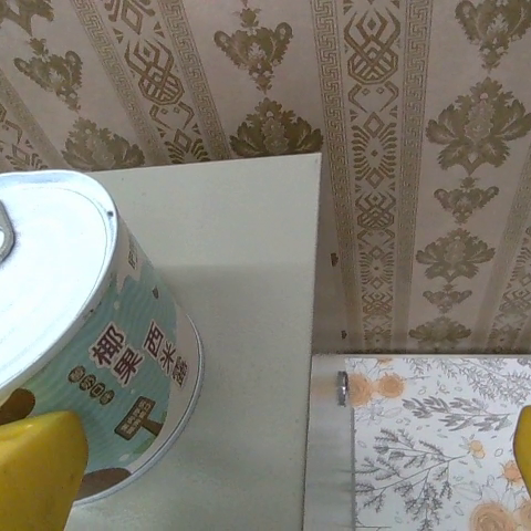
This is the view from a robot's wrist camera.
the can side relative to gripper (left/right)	Left.
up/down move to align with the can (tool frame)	Up by 1.0 inches.
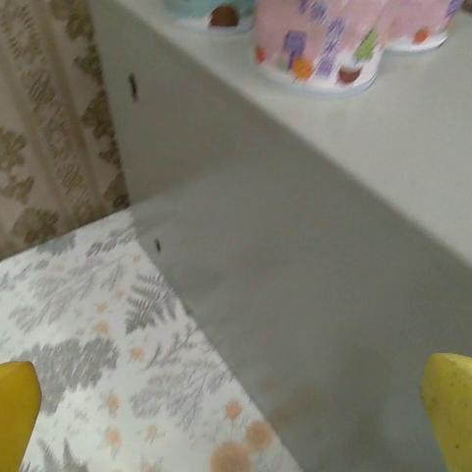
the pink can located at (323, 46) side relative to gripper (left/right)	Right.
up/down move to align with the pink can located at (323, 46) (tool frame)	Up by 2.9 inches.
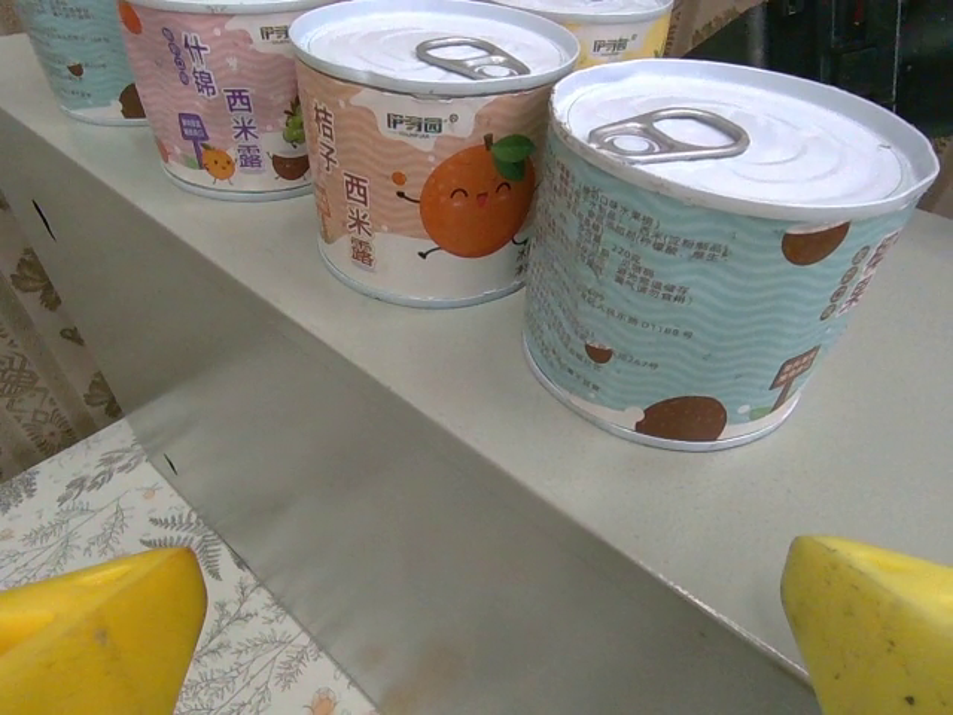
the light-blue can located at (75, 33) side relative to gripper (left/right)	Left.
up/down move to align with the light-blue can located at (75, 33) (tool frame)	Up by 3.4 inches.
